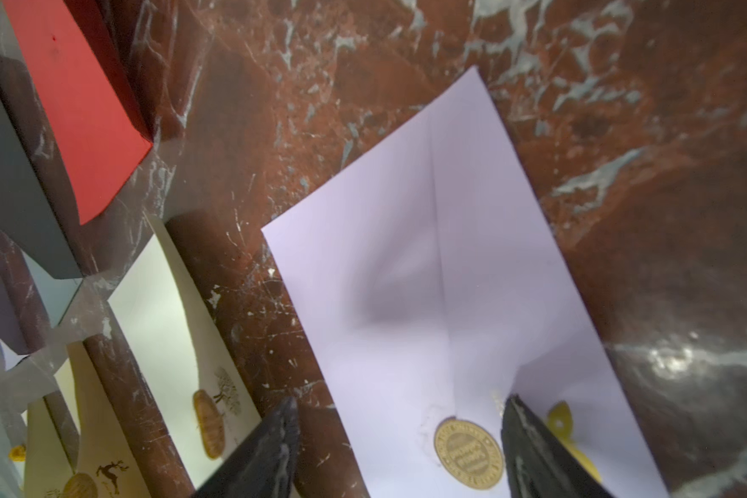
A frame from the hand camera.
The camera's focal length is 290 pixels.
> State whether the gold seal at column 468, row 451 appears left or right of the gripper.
right
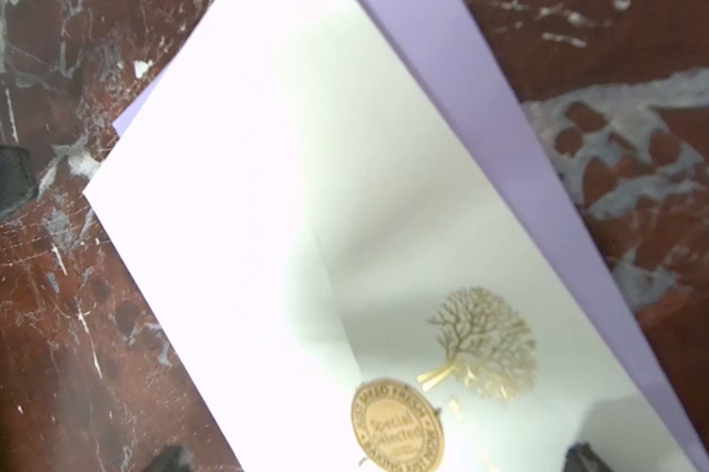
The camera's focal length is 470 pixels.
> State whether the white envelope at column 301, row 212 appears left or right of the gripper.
left
